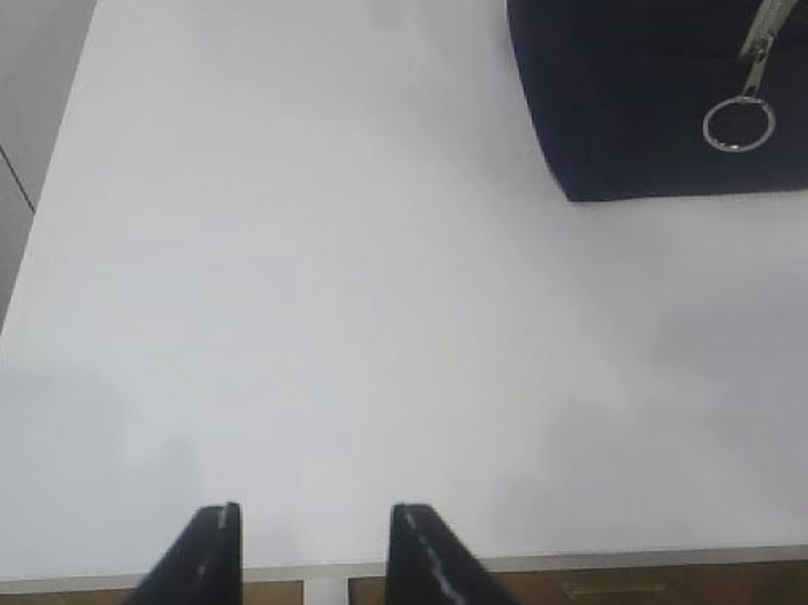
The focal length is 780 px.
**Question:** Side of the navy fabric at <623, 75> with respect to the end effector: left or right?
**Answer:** right

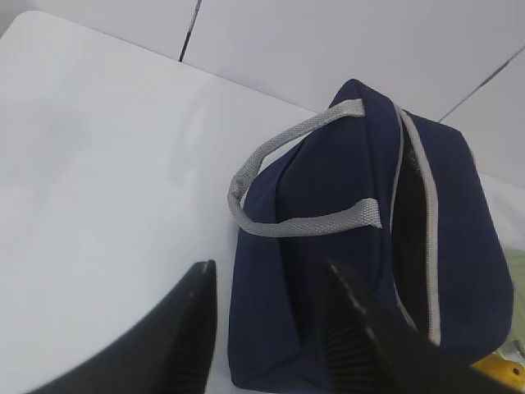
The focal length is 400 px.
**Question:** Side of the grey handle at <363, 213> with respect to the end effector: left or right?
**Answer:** right

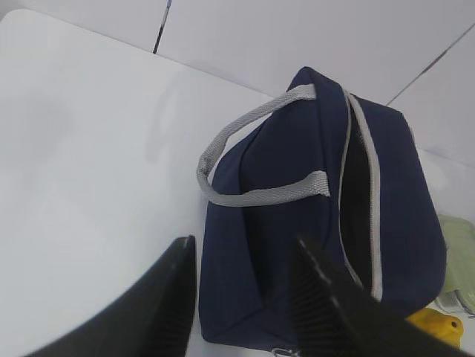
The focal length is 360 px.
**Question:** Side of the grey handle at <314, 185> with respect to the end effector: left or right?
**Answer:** right

